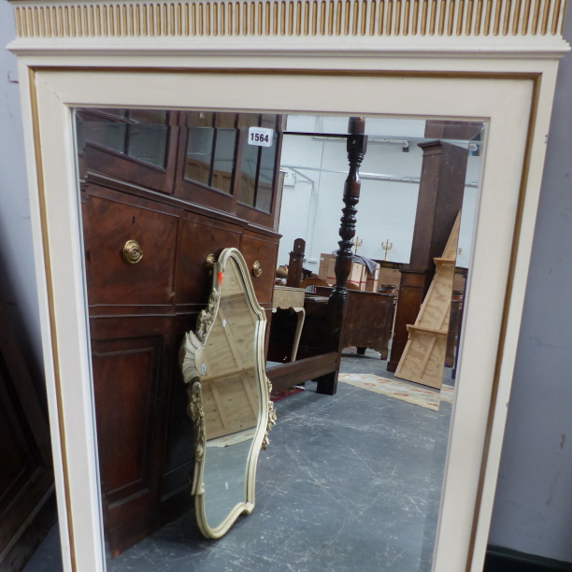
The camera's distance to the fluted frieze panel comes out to 864 mm.
